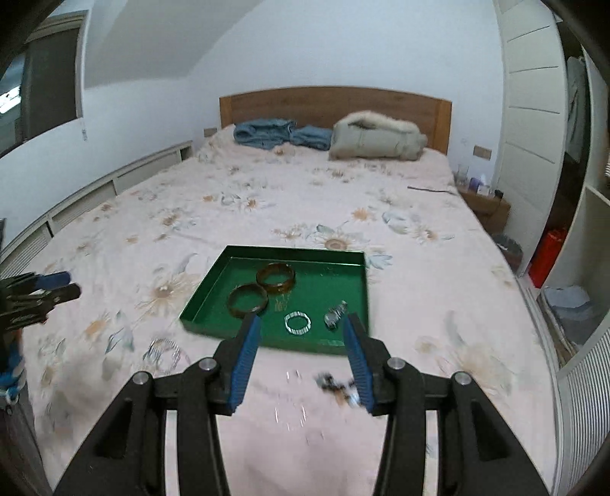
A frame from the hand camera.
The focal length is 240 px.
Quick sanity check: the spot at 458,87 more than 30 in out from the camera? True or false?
true

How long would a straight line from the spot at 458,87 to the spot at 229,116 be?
73.0 in

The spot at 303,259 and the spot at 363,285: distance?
5.5 in

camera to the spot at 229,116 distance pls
66.8 in

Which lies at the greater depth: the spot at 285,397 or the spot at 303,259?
the spot at 303,259

